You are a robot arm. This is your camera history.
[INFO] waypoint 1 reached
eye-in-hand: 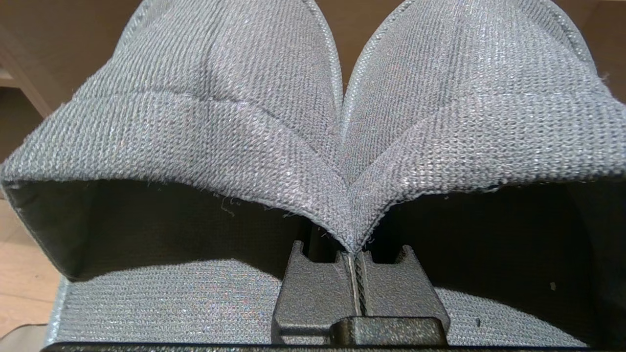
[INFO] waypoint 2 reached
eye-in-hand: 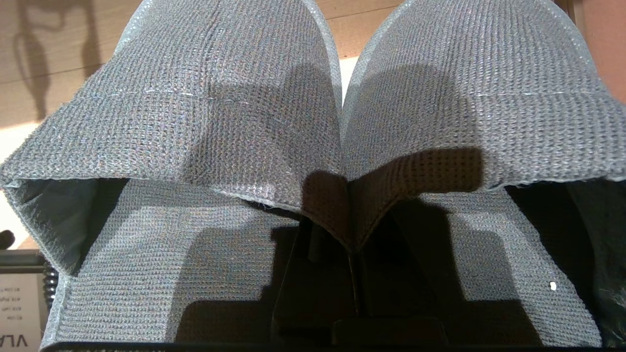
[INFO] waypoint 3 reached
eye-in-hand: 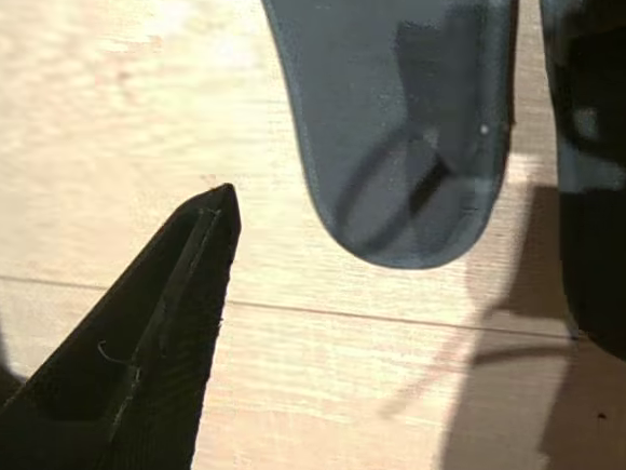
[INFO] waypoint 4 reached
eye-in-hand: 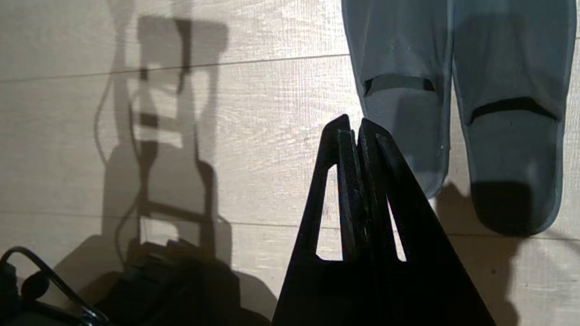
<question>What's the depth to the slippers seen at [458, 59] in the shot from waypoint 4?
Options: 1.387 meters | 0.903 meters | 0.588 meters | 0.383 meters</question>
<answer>0.383 meters</answer>
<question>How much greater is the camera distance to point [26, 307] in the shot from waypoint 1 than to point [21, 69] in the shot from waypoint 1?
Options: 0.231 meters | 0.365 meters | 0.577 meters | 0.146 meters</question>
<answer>0.146 meters</answer>
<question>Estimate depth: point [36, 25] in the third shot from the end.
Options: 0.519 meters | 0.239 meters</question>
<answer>0.519 meters</answer>
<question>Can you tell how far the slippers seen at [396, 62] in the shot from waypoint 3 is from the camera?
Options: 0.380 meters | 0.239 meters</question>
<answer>0.239 meters</answer>
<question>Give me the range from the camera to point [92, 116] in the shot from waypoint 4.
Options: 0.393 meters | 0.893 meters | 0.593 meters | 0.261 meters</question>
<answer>0.593 meters</answer>
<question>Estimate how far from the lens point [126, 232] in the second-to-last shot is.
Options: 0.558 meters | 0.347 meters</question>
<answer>0.347 meters</answer>
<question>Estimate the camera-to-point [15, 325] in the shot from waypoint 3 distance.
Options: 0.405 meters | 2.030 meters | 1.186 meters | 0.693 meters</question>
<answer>0.405 meters</answer>
